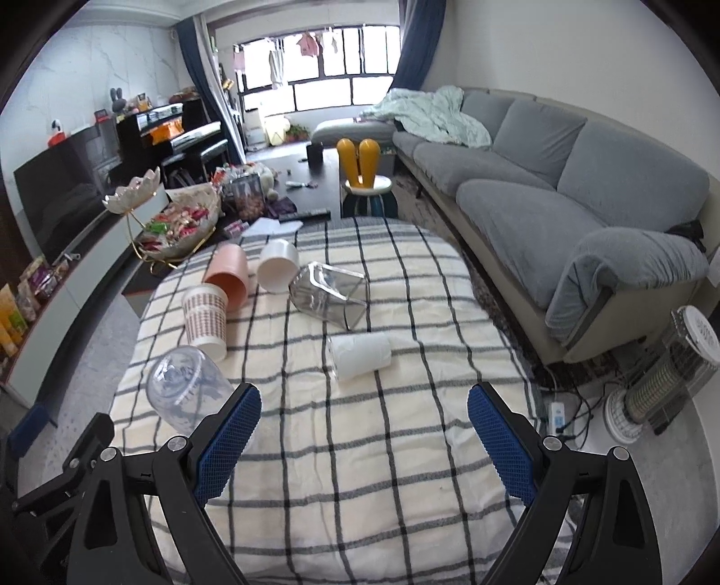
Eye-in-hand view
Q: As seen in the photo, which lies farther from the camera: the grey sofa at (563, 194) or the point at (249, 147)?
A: The point at (249, 147)
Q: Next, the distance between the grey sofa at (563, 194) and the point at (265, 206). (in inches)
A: 52.7in
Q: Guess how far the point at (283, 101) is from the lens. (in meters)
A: 3.428m
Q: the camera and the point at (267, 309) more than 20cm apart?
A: Yes
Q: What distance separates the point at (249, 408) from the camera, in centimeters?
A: 10.1cm
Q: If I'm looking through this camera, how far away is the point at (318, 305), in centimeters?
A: 36.0cm
